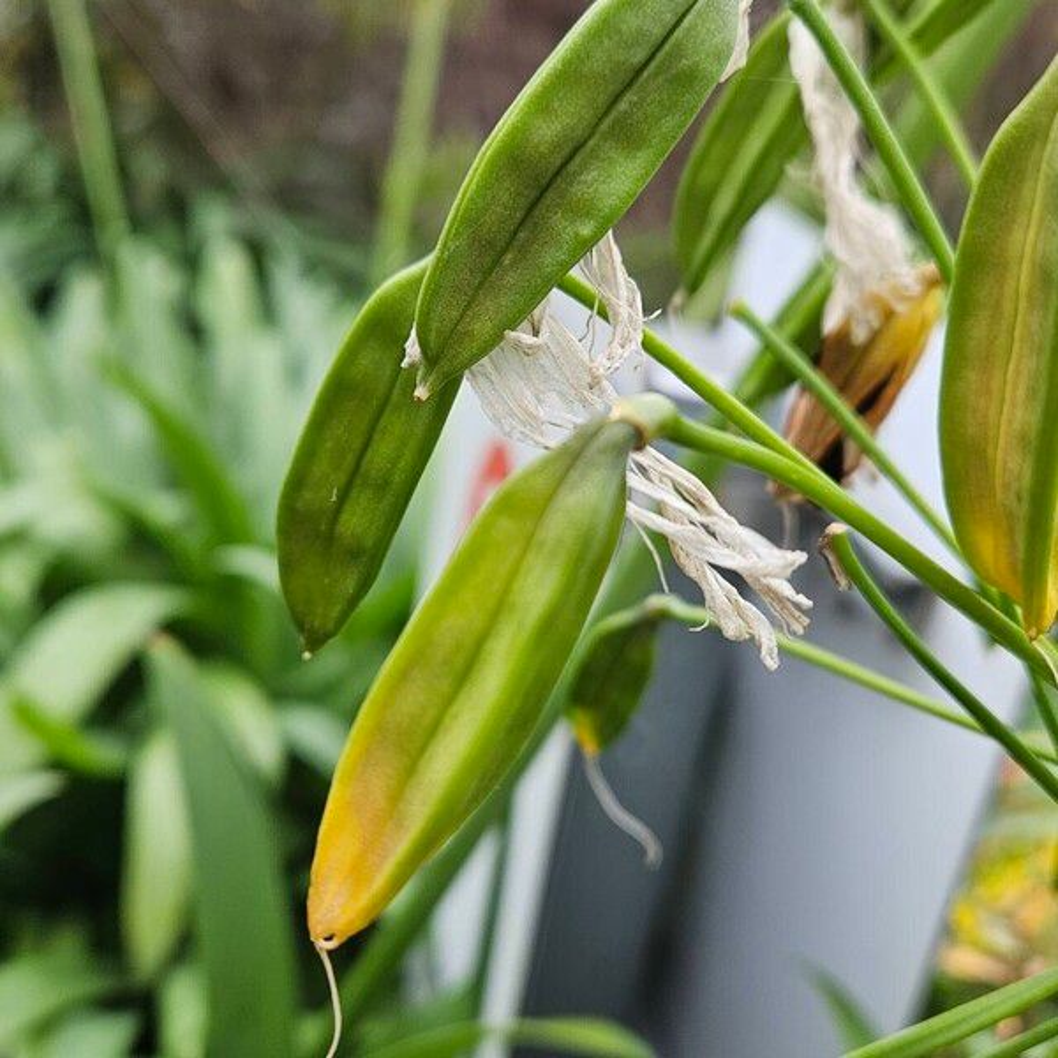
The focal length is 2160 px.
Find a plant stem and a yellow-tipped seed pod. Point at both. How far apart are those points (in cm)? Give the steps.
Plant stem: at (870, 529), depth ≈ 16.3 cm
Yellow-tipped seed pod: at (468, 678), depth ≈ 15.5 cm
Difference in the image plane ≈ 3.2 cm
Depth difference = 16.3 - 15.5 = 0.8 cm
Distance = sqrt(difference in the image plane^2 + depth difference^2) = sqrt(3.2^2 + 0.8^2) = 3.3 cm
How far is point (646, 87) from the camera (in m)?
0.157
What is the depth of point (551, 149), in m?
0.156
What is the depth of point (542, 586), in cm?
15.3
